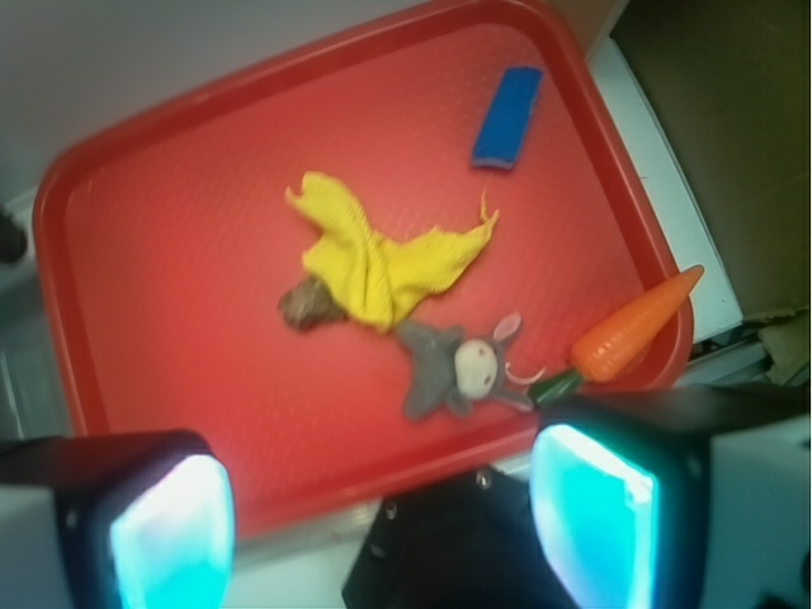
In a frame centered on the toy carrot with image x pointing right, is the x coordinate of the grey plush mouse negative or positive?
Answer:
Negative
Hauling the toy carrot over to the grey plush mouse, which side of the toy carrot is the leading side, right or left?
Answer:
Left
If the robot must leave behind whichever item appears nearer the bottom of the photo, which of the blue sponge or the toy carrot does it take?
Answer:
The blue sponge
